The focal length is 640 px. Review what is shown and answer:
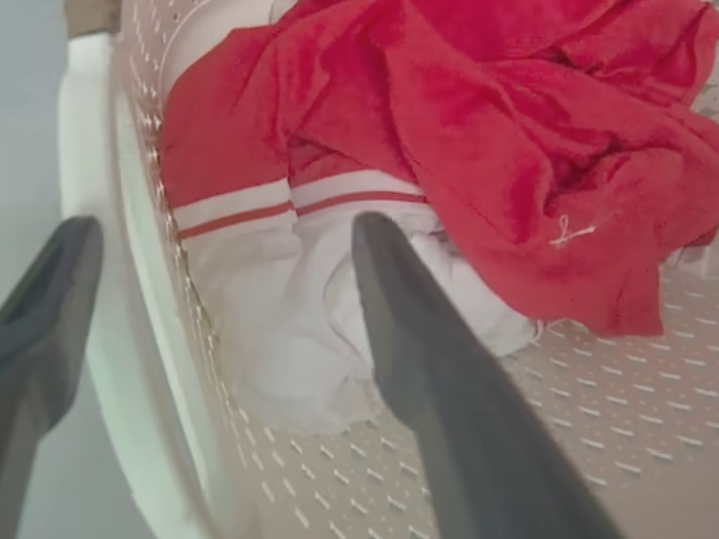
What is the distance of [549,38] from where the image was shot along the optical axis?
26.1 cm

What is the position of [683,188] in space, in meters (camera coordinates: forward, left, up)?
(0.306, -0.141, 0.037)

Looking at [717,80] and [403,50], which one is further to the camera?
[717,80]

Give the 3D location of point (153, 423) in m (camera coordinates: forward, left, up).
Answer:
(0.120, 0.039, -0.029)

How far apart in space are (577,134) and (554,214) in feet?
0.114

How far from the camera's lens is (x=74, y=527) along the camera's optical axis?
12.10 inches

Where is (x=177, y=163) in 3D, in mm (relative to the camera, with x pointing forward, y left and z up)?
(249, 73, 43)

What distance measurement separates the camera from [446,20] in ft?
0.834

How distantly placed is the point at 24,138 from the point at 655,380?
29.4cm

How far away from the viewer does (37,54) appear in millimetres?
258

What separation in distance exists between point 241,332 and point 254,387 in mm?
22

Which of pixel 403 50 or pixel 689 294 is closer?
pixel 403 50

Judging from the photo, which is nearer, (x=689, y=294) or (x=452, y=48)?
(x=452, y=48)

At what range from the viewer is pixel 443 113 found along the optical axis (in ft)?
0.810

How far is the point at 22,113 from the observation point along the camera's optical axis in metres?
0.262

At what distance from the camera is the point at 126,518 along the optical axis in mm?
314

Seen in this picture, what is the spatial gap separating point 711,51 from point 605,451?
179 millimetres

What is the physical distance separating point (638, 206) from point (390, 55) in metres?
0.128

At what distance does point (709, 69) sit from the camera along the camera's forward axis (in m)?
0.302

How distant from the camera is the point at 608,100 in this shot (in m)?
0.273

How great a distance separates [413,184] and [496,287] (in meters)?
0.054
